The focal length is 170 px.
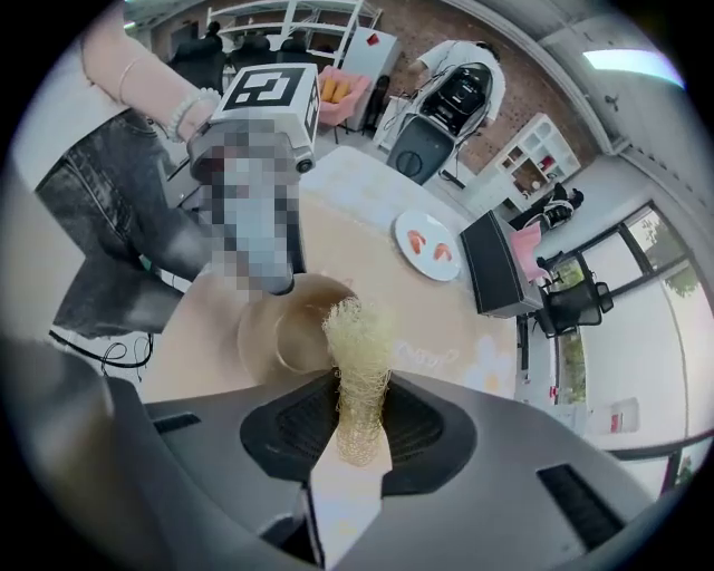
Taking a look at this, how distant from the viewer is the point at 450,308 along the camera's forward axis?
0.904 ft

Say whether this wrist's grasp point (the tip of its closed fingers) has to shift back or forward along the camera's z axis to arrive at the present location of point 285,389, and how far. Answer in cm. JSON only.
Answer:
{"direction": "back", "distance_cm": 3.4}

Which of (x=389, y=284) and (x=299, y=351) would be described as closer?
(x=299, y=351)

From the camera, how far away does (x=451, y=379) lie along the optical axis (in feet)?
0.75

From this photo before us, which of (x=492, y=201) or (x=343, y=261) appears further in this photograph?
(x=492, y=201)

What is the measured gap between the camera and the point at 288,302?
17.0cm

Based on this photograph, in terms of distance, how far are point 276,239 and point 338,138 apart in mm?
2587

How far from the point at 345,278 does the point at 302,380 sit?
15.7cm

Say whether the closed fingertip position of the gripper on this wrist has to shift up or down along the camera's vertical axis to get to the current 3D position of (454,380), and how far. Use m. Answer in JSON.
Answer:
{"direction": "down", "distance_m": 0.099}

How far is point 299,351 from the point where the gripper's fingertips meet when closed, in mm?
92

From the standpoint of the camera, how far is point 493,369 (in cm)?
26.5

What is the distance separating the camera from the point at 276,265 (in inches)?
4.45

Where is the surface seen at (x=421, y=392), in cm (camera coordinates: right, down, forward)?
(3.1, 5.3, 7.4)

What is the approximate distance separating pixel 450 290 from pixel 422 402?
26.9 centimetres

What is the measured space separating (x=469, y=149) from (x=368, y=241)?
3351mm

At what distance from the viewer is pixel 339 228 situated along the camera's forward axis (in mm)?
257

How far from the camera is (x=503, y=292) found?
0.819 ft

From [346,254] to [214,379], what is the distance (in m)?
0.23

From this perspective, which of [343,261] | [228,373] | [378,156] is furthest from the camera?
[378,156]

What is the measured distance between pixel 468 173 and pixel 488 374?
3424mm

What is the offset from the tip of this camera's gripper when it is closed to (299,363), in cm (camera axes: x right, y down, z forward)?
(-6.0, 3.1, 6.4)

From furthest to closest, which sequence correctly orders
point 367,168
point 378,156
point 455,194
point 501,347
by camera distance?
1. point 455,194
2. point 378,156
3. point 367,168
4. point 501,347

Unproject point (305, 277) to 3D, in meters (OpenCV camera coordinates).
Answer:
(-0.054, -0.009, 0.160)

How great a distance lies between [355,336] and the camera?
0.304ft

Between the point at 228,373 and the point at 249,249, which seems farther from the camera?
the point at 228,373

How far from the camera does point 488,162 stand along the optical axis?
2.04 meters

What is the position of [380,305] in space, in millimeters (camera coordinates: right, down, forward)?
(30, 26, 232)
